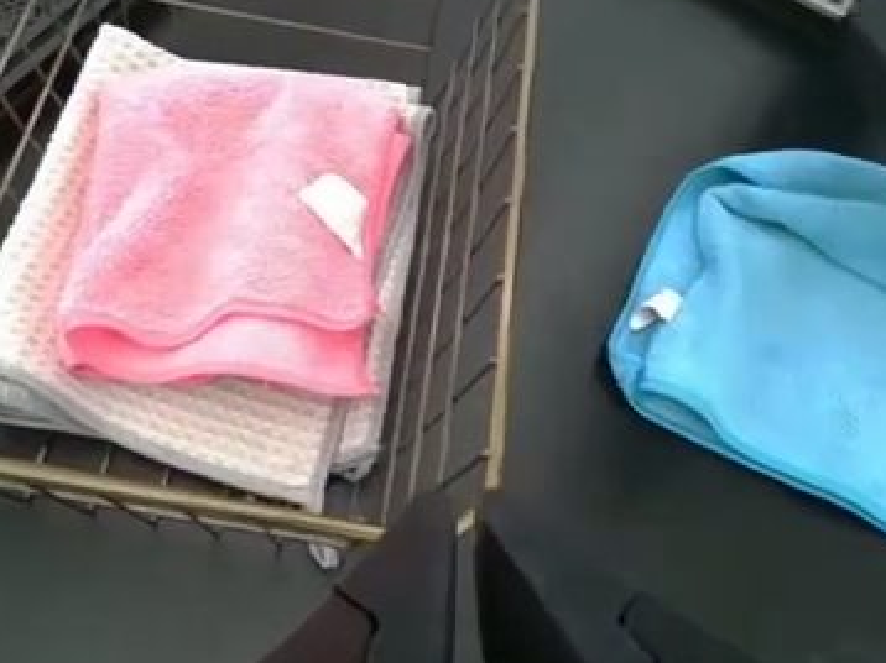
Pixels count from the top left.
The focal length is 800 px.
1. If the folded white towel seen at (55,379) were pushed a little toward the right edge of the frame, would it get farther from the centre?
no
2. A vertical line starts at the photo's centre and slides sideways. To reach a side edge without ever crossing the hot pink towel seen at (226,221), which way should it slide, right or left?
right
